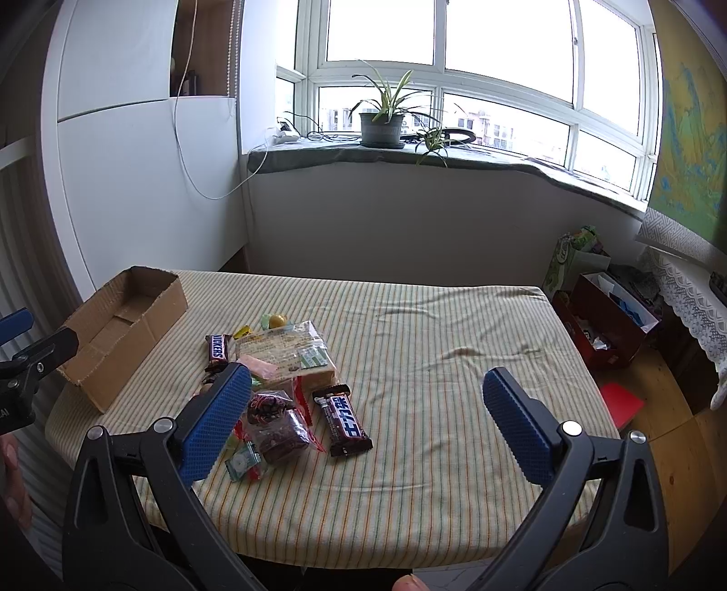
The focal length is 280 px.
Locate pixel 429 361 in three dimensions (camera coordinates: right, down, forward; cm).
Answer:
(8.3, 9.5, 34.8)

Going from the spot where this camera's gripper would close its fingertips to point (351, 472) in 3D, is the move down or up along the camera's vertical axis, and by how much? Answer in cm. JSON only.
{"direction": "down", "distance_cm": 13.7}

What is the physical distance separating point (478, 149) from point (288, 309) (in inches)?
45.73

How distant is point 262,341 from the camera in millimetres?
312

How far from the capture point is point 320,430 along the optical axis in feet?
0.853

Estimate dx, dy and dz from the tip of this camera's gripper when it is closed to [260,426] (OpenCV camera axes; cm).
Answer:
(-10.0, 9.4, 9.8)

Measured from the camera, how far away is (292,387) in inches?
10.53

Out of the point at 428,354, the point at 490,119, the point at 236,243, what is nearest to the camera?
the point at 428,354

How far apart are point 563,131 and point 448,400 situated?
1.787 metres

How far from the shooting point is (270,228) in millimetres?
906

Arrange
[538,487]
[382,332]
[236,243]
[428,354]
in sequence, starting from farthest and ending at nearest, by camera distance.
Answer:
[236,243] → [382,332] → [428,354] → [538,487]

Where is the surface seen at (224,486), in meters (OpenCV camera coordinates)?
(-0.134, 0.189, 0.191)

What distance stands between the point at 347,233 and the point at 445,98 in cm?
105.1

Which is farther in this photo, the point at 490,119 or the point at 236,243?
the point at 490,119

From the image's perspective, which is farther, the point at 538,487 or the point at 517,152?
the point at 517,152

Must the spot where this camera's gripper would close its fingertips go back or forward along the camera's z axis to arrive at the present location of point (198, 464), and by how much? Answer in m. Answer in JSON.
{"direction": "back", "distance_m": 0.069}

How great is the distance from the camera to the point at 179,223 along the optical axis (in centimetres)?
56.7

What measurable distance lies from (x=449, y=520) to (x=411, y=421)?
0.391 feet

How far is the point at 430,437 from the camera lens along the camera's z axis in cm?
25.3

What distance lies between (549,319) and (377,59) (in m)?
1.508

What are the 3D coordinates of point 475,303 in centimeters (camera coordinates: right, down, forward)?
(18.8, 2.6, 45.3)

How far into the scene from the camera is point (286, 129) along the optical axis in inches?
40.41

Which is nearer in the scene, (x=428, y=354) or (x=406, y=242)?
(x=428, y=354)

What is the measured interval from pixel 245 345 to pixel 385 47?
1599 millimetres

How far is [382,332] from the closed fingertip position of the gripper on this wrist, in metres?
0.267

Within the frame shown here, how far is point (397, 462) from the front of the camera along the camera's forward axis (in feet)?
0.761

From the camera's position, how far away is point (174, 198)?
0.533 metres
